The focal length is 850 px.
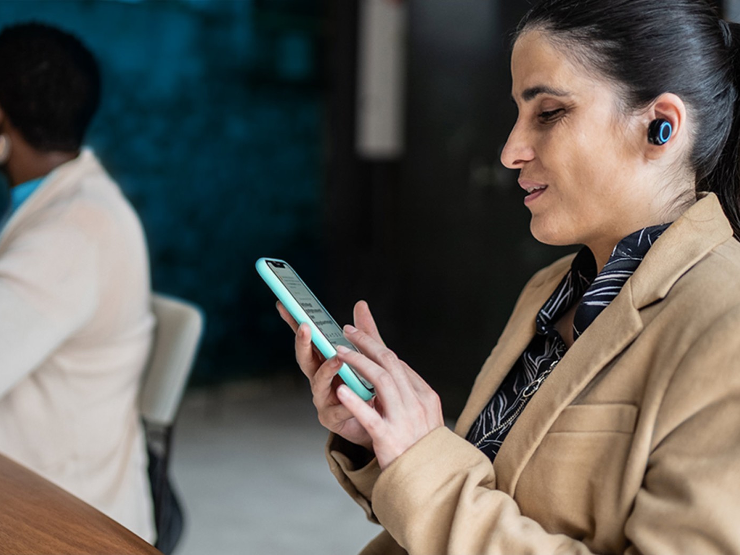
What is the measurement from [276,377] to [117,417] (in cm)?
284

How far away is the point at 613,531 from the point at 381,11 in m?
3.83

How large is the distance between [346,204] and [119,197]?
111 inches

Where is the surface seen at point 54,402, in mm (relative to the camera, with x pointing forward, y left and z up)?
(1549, 584, -231)

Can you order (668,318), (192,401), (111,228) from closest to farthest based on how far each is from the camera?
(668,318), (111,228), (192,401)

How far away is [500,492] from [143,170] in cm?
330

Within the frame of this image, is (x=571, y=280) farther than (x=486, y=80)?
No

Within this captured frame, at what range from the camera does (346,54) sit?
14.3 feet

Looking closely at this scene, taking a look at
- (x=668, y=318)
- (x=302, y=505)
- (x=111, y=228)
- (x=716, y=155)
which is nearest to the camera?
(x=668, y=318)

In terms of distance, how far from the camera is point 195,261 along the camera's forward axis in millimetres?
4075

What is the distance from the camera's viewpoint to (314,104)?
4.43 m

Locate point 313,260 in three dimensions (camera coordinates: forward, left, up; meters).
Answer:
(4.56, 0.31, 0.09)

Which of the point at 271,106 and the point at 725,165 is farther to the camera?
the point at 271,106

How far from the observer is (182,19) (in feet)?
12.7

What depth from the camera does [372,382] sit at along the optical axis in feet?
2.70

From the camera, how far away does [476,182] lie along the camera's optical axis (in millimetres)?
3537

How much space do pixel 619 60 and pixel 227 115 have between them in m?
3.37

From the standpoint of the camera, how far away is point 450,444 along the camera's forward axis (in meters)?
0.84

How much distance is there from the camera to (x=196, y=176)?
13.2 ft

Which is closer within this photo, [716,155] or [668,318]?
[668,318]

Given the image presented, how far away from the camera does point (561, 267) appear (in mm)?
1193

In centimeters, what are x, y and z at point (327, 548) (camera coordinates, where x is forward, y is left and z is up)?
(258, 13, -83)

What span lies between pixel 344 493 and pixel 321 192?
76.6 inches
